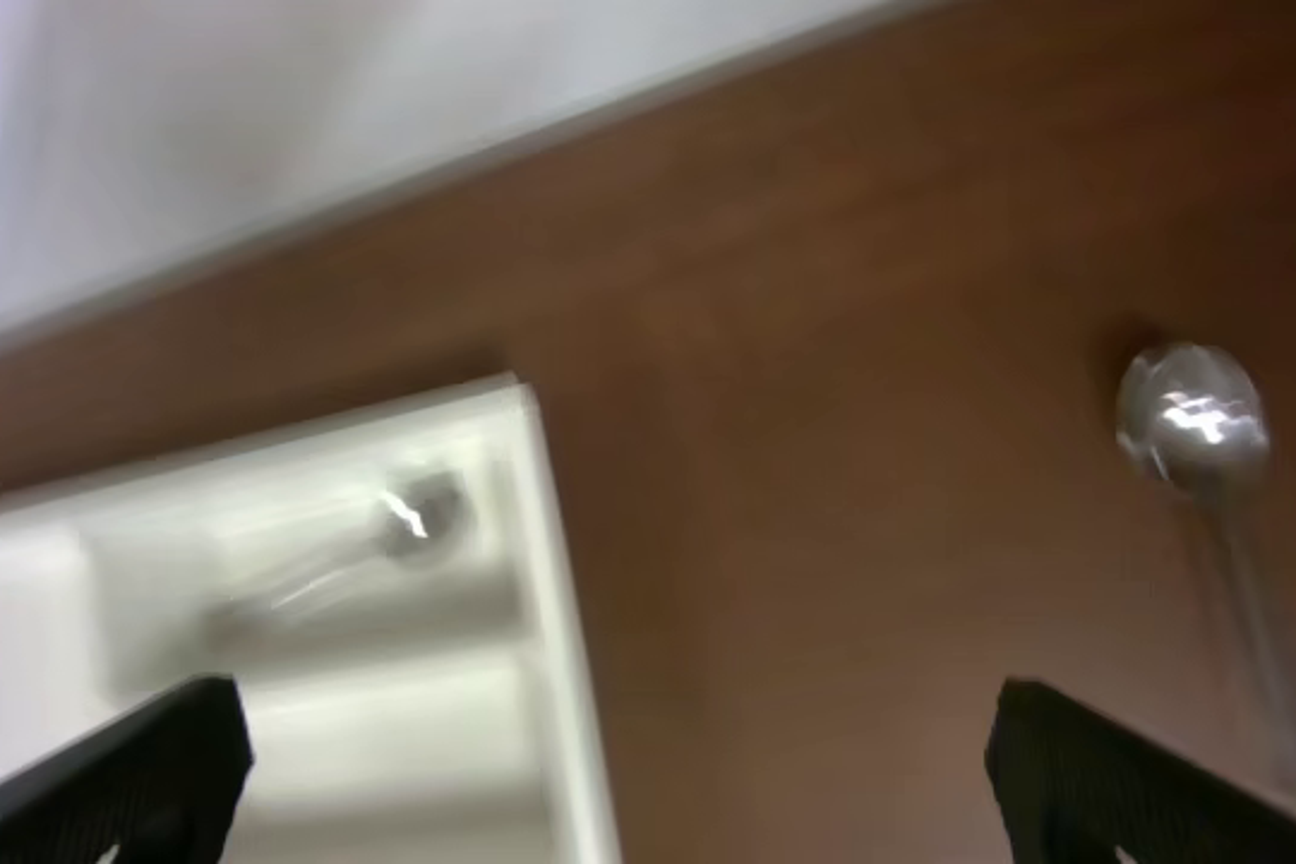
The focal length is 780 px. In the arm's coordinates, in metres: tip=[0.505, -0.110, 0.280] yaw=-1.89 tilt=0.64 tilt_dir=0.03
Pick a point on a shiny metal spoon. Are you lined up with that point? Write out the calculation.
Shiny metal spoon: pixel (1196, 440)
Spot straight below the gripper: (757, 600)
Gap right in the picture ≈ 0.184 m
Gap up in the picture ≈ 0.069 m
Picture right, in the arm's axes = (cos(yaw), sin(yaw)) = (cos(-1.89), sin(-1.89)) = (-0.314, -0.949)
Picture up, in the arm's axes = (-sin(yaw), cos(yaw)) = (0.949, -0.314)
Move = gap right × picture right + gap up × picture up = 0.184 × (-0.314, -0.949) + 0.069 × (0.949, -0.314) = (0.008, -0.196) m
Goal = tip + move = (0.505, -0.110) + (0.008, -0.196) = (0.513, -0.306) m
Length of the move = √(0.008² + (-0.196)²) = 0.196 m
Lined up (within 0.02 m)? 0.196 ≥ 0.02, so no
